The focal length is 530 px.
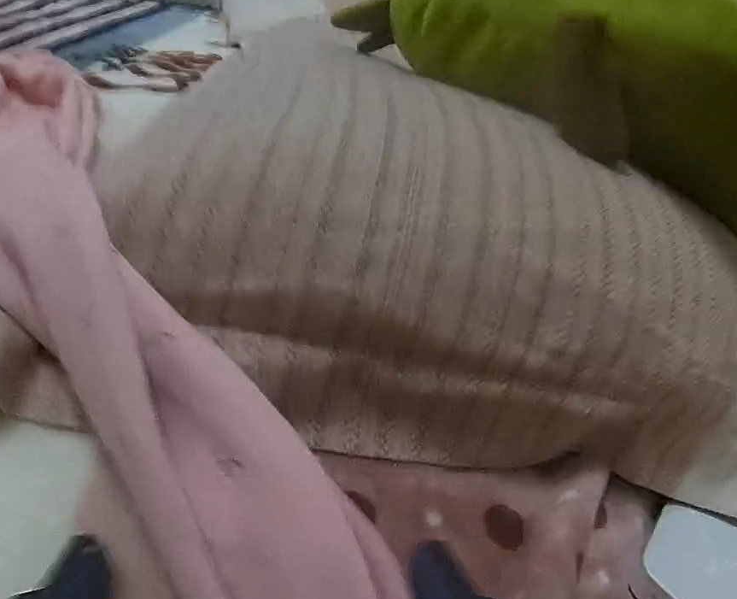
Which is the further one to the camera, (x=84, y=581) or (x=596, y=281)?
(x=596, y=281)

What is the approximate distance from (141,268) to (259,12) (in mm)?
775

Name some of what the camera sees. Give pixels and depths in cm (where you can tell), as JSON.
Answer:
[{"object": "white box", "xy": [702, 593]}, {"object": "beige pillow", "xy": [437, 277], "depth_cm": 15.4}]

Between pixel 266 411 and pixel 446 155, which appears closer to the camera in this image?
pixel 266 411

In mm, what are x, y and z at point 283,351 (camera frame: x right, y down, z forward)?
(-25, 15, 150)

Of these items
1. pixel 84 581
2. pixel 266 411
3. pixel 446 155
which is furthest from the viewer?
pixel 446 155

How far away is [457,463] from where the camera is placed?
0.168m

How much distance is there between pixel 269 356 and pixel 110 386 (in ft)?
0.170

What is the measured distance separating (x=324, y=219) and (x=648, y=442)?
0.480ft

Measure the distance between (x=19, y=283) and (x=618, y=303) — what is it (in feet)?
0.629

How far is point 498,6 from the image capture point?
0.256m

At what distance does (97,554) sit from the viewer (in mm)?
93

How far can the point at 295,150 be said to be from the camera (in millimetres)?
162

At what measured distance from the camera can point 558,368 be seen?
16.2 centimetres

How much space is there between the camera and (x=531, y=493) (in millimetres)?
170

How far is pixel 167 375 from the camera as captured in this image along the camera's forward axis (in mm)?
109

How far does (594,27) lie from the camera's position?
207mm

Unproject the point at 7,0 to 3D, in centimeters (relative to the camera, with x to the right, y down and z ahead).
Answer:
(-62.4, -63.3, 72.1)
